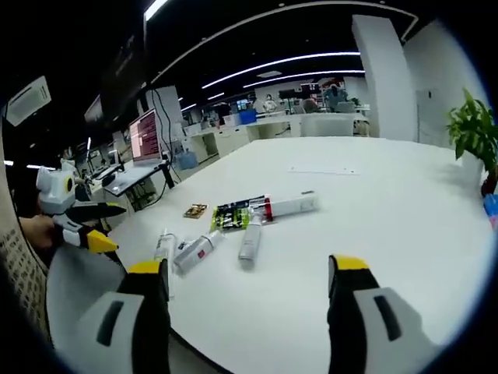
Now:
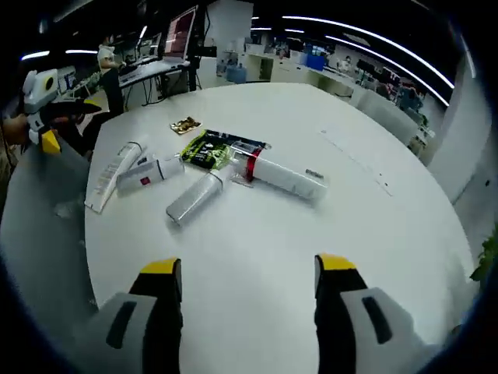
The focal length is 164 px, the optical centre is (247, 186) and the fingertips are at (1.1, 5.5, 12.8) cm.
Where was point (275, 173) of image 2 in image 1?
[285, 205]
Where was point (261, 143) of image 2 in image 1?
[261, 196]
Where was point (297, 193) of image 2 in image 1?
[304, 210]
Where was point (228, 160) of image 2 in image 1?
[250, 216]
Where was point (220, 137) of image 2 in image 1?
[230, 206]
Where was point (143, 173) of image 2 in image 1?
[197, 248]
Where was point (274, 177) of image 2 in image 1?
[286, 208]
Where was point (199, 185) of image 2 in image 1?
[250, 232]
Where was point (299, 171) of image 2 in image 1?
[297, 196]
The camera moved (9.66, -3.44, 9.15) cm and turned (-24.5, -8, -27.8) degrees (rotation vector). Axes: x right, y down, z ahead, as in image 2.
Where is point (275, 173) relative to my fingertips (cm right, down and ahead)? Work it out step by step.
Same point in image 1: (285, 205)
Lens distortion: small
With the camera's turn undone = (285, 205) rotated by (24.5, 8, 27.8) degrees = (314, 158)
Parallax in x = 314 − 275 = 39 px
Pixels from centre = 314 − 247 = 67 px
Depth = (focal length × move right − pixels from centre × move ahead) / parallax = (164 × 9.66 − 67 × 9.15) / 39 = (1584.24 − 613.05) / 39 = 971.19 / 39 = 24.9 cm
Right of the camera = (x − centre x) × depth / focal length = (275 − 247) × 24.9 / 164 = 4.3 cm
Down from the camera = (y − centre y) × depth / focal length = (173 − 186) × 24.9 / 164 = -2.0 cm
Offset = (right, down, depth) − fingertips = (4.3, -2.0, 24.9) − (1.1, 5.5, 12.8) = (3.2, -7.5, 12.1) cm
Between the fingers? no
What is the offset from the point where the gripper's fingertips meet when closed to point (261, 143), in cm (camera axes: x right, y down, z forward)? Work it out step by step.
Same point in image 1: (261, 196)
Lens distortion: small
With the camera's turn undone = (261, 196) rotated by (24.5, 8, 27.8) degrees = (296, 137)
Parallax in x = 296 − 261 = 35 px
Pixels from centre = 296 − 247 = 49 px
Depth = (focal length × move right − pixels from centre × move ahead) / parallax = (164 × 9.66 − 49 × 9.15) / 35 = (1584.24 − 448.35) / 35 = 1135.89 / 35 = 32.5 cm
Right of the camera = (x − centre x) × depth / focal length = (261 − 247) × 32.5 / 164 = 2.8 cm
Down from the camera = (y − centre y) × depth / focal length = (143 − 186) × 32.5 / 164 = -8.5 cm
Offset = (right, down, depth) − fingertips = (2.8, -8.5, 32.5) − (1.1, 5.5, 12.8) = (1.7, -14.0, 19.7) cm
Between the fingers? no
